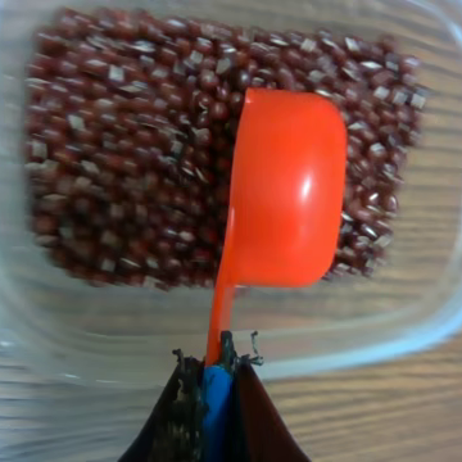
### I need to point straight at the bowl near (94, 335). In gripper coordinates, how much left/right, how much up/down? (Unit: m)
0.05 meters to the left, 0.04 meters down.

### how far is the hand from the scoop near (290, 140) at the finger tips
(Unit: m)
~0.06 meters.

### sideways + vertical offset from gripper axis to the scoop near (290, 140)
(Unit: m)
0.02 meters to the right, 0.05 meters up.

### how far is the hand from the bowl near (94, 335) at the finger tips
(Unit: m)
~0.09 meters.

